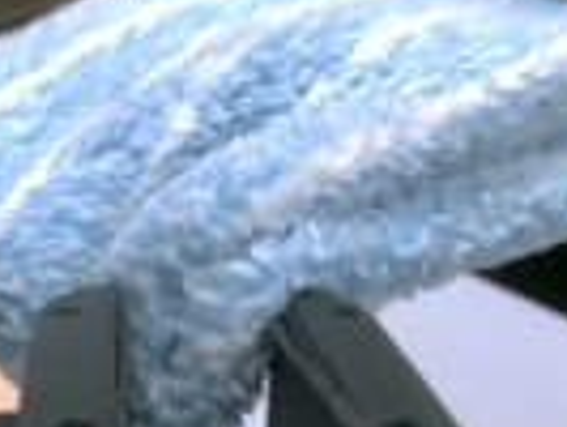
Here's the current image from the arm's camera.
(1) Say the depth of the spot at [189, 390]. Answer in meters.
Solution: about 0.099 m
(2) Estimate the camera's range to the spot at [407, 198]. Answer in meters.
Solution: about 0.113 m
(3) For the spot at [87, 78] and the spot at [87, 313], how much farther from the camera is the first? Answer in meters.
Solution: about 0.025 m
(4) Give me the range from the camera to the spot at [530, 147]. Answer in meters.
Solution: about 0.122 m
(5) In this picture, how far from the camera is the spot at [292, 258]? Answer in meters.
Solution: about 0.103 m
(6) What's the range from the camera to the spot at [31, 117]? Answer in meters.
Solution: about 0.108 m
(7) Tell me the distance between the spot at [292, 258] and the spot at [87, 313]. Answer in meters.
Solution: about 0.025 m
